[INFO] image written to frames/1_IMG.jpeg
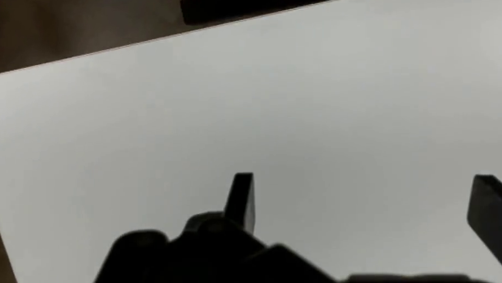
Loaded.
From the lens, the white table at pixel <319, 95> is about 501 millimetres away.
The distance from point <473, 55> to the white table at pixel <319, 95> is 206 millimetres.
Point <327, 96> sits 502 millimetres from the camera.
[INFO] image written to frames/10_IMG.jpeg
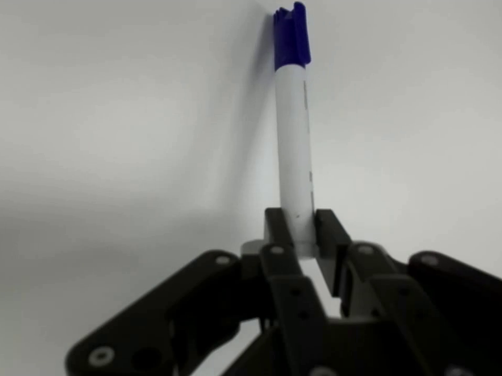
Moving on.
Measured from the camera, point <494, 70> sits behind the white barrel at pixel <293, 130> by 135 millimetres.
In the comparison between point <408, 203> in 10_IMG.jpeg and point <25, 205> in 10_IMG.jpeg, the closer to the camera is point <25, 205> in 10_IMG.jpeg.
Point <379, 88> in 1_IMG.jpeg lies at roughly 500 millimetres from the camera.
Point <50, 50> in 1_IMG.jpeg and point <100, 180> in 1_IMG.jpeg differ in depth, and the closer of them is point <100, 180> in 1_IMG.jpeg.
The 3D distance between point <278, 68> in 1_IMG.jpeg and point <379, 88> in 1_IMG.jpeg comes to 132 millimetres.
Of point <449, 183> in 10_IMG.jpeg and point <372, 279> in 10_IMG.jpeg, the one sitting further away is point <449, 183> in 10_IMG.jpeg.
